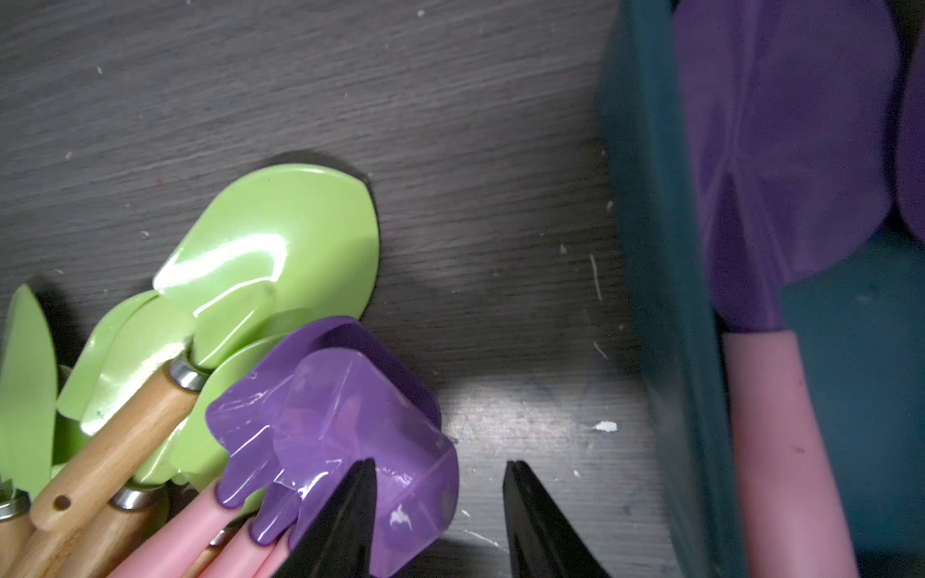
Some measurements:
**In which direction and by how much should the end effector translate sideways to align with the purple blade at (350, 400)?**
left 3.1 cm

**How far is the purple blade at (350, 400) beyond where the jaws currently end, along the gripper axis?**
approximately 1.5 cm

